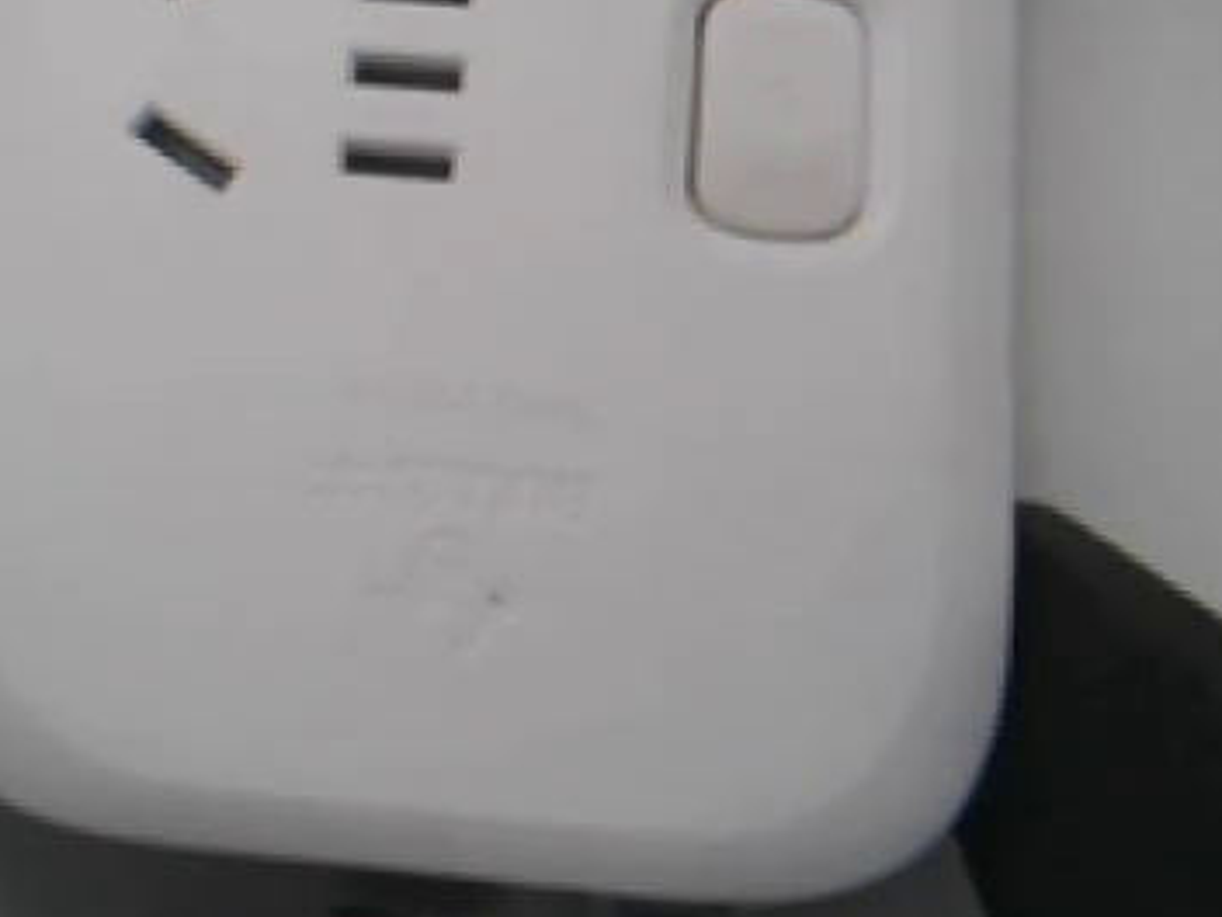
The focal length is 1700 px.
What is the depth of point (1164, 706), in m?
0.093
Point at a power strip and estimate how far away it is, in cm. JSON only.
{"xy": [466, 425], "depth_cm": 11.0}
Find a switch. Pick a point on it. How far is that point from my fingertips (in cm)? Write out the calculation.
Where the fingertips would meet: at (458, 701), depth ≈ 12.0 cm
Switch: at (775, 168), depth ≈ 11.5 cm
Ahead = object depth − fingertip depth = 11.5 − 12.0 = -0.5 cm
Right of the fingertips ≈ 2.1 cm
Down from the fingertips ≈ -3.7 cm
Straight-line distance = √(ahead² + right² + down²) = √((-0.5)² + 2.1² + (-3.7)²) = 4.3 cm
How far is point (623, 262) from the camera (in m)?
0.113
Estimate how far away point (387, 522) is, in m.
0.108
